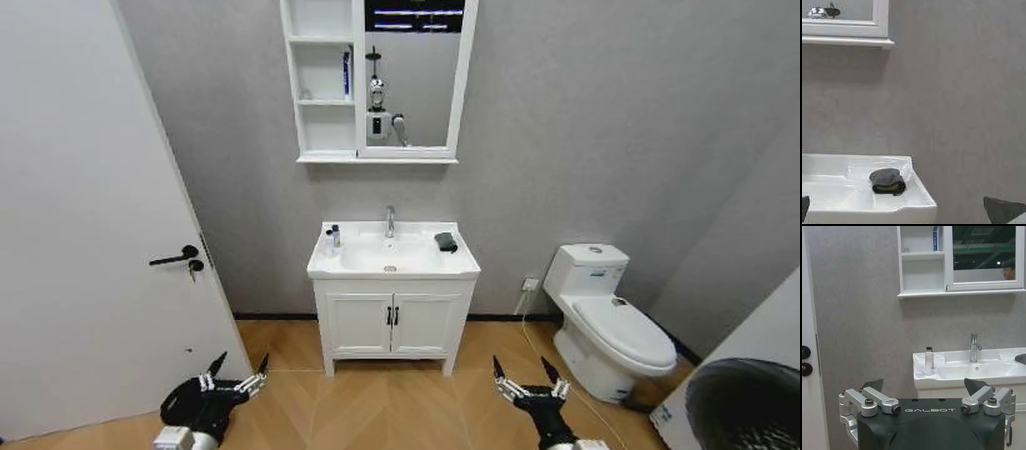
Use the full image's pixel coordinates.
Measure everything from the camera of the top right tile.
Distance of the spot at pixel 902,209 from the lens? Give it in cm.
80.4cm
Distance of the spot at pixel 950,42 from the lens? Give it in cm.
125.8cm
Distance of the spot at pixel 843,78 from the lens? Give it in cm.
121.3cm
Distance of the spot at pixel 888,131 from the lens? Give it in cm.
124.7cm
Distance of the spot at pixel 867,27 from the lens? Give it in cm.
110.5cm
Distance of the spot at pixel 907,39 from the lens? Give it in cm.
123.6cm
